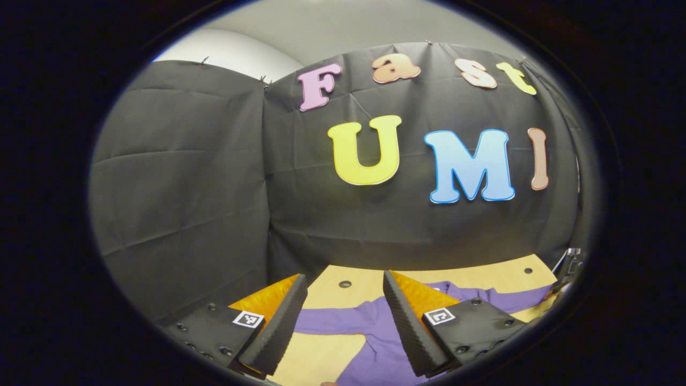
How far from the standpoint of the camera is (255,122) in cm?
98.6

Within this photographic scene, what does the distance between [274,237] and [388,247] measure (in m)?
0.708

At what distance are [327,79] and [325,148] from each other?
53.0cm

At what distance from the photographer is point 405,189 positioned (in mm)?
676

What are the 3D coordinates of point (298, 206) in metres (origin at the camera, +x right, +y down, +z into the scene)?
(-0.251, 0.055, 0.930)

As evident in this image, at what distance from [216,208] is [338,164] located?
0.702 metres

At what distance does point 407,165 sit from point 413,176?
0.057 m

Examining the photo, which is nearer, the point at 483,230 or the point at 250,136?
the point at 483,230

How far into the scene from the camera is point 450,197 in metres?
0.601

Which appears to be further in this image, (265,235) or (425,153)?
(265,235)

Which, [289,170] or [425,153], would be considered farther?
[289,170]

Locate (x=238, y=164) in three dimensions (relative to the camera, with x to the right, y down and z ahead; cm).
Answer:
(-63.5, -22.6, 87.4)

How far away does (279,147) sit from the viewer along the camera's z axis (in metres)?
0.962

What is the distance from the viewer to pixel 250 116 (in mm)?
941

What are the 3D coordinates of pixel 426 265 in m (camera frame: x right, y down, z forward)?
(0.385, 0.361, 0.676)

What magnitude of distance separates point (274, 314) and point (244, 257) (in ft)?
3.223

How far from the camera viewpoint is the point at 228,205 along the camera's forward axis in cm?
79.5

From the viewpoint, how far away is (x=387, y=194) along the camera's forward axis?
70.8 centimetres

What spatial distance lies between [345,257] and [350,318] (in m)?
0.384

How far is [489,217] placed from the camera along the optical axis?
0.534 meters

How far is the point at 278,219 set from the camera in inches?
39.58
